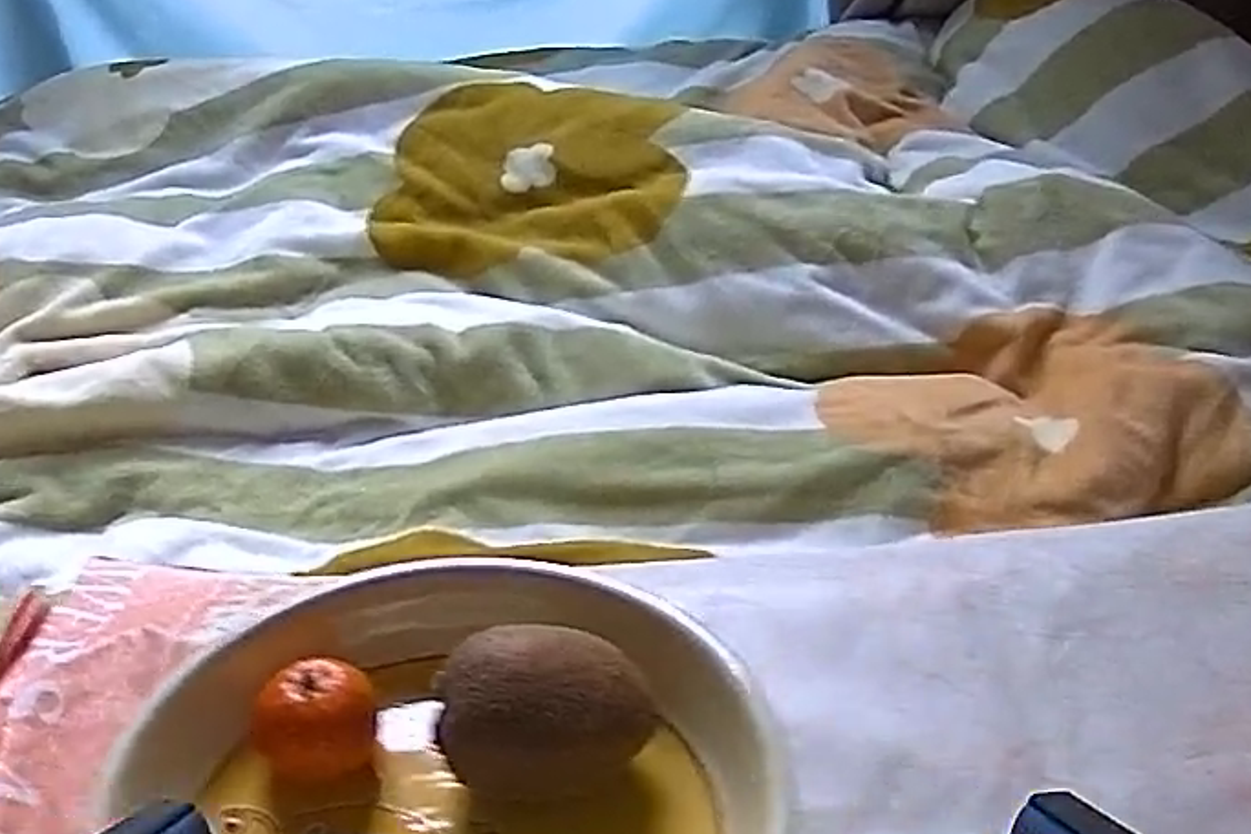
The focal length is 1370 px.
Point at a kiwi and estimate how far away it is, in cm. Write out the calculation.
Location: (544, 710)
Edge pixels: (441, 712), (657, 712)
Size in the image = 657 - 441 = 216 px
Real size ≈ 6.1 cm
Depth = focal length * real size / size in the image = 1370 * 6.1 / 216 = 38.7 cm
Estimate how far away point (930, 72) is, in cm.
129.2
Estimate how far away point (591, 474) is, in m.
0.811
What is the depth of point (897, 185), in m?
1.068
